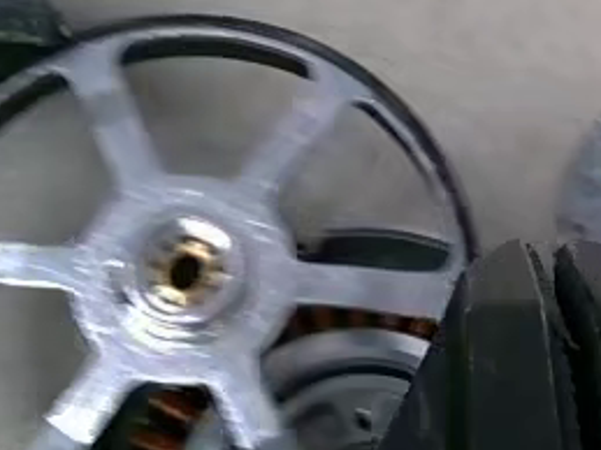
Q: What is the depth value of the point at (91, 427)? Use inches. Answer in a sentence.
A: The z-distance from the camera to the point at (91, 427) is 4.4 inches.
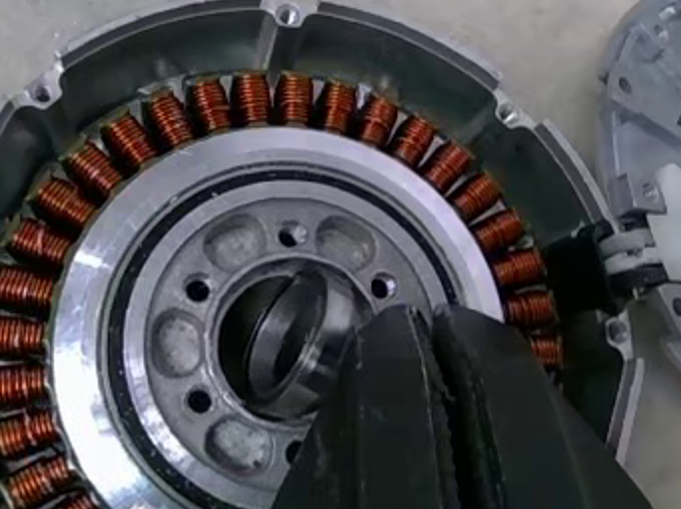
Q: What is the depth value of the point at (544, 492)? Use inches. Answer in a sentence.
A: The z-distance from the camera to the point at (544, 492) is 2.4 inches.
